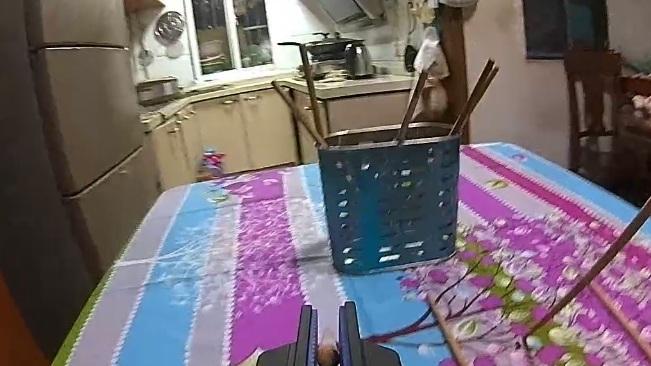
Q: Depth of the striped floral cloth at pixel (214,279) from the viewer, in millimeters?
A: 453
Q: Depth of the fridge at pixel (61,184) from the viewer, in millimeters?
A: 770
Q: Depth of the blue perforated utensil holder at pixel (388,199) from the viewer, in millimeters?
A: 400
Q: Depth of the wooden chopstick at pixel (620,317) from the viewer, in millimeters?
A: 286
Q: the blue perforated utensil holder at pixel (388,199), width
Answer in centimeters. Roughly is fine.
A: 14
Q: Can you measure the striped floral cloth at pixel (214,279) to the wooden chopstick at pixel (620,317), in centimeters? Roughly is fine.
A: 44
